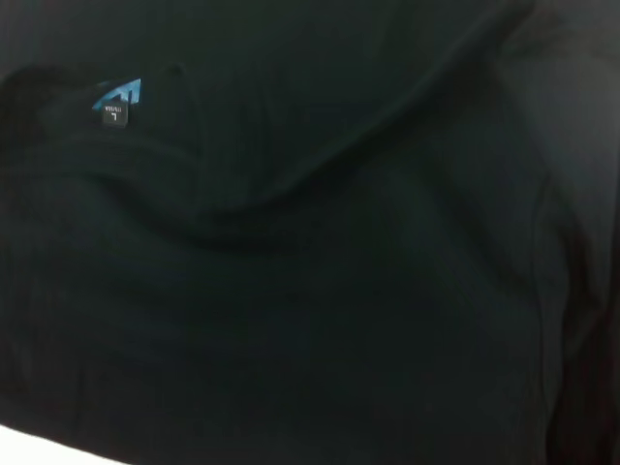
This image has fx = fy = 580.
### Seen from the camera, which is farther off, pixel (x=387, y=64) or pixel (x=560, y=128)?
pixel (x=387, y=64)

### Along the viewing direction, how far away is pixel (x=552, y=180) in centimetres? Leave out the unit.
23.1

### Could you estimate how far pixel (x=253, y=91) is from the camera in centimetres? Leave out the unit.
30.6

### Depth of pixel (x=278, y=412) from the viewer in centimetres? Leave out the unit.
24.1

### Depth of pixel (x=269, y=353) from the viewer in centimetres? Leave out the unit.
25.2

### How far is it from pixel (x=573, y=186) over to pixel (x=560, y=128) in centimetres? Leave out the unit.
2.6

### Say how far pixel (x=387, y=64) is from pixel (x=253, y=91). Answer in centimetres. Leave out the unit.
7.2

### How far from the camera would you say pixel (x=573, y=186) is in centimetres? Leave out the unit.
22.7

